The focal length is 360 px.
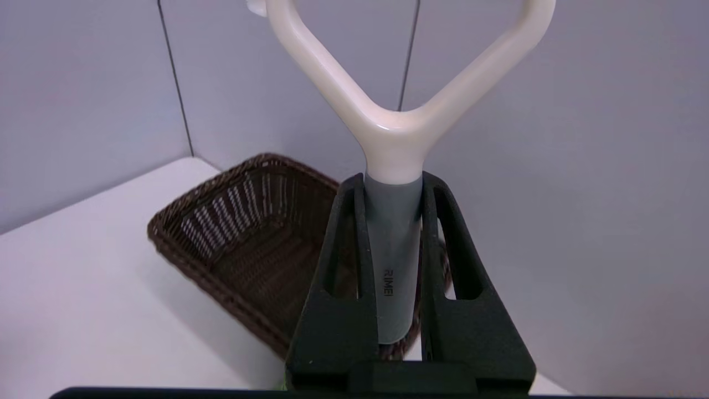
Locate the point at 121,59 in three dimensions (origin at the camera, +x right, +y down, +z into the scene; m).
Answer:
(-0.330, -0.200, 0.498)

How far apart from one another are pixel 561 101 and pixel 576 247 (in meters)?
0.133

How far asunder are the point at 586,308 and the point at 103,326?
0.503 meters

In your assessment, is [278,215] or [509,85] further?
[278,215]

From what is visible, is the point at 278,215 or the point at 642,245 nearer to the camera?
the point at 642,245

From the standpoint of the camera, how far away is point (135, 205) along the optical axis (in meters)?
0.542

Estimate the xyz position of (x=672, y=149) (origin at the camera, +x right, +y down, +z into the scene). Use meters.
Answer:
(0.218, -0.036, 0.246)

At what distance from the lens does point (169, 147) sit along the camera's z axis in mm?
619

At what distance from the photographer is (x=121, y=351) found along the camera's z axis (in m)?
0.373

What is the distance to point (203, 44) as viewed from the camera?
19.47 inches

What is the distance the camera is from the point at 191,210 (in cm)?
41.5

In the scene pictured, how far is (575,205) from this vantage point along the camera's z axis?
303 millimetres

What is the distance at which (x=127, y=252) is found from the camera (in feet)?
1.553

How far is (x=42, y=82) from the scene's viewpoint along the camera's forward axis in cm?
44.2

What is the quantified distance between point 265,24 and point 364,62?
0.142 m

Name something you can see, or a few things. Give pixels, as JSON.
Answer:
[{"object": "peeler", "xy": [393, 239]}]

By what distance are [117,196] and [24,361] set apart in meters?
0.263

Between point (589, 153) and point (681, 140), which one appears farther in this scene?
point (589, 153)
